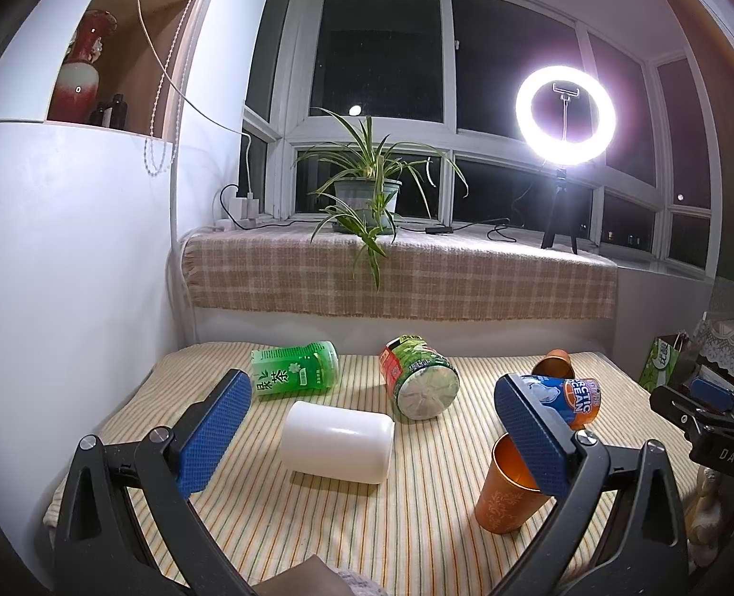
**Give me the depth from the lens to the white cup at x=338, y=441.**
22.8 cm

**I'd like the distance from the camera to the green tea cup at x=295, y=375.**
36.6 cm

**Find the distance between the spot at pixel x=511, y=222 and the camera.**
124.6 cm

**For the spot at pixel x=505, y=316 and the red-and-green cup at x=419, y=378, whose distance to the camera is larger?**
the spot at pixel x=505, y=316

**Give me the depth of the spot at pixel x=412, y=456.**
28.3 cm

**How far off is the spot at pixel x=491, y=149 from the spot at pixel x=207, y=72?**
115.7 cm

